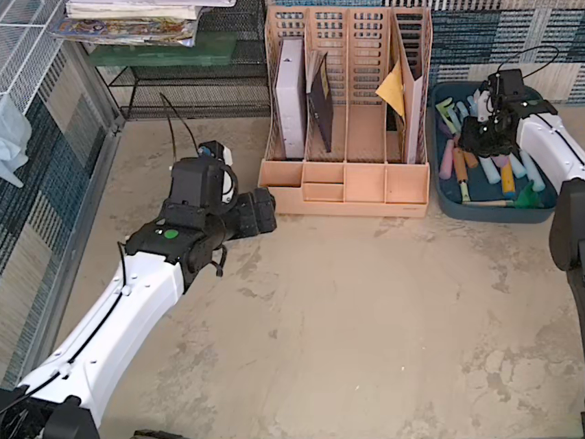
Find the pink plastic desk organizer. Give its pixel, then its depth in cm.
(350, 95), 122.1 cm
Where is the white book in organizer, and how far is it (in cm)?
(291, 86), 98.4 cm
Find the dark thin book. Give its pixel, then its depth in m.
(321, 95), 1.141 m
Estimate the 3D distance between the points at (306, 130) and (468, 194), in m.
0.356
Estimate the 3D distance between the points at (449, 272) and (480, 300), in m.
0.074
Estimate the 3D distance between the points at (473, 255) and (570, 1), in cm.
55.7
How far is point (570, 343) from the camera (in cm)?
89.0
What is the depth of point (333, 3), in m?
1.058
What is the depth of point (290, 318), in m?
0.912
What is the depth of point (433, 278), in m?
0.965
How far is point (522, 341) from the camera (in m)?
0.893
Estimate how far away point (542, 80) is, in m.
1.227
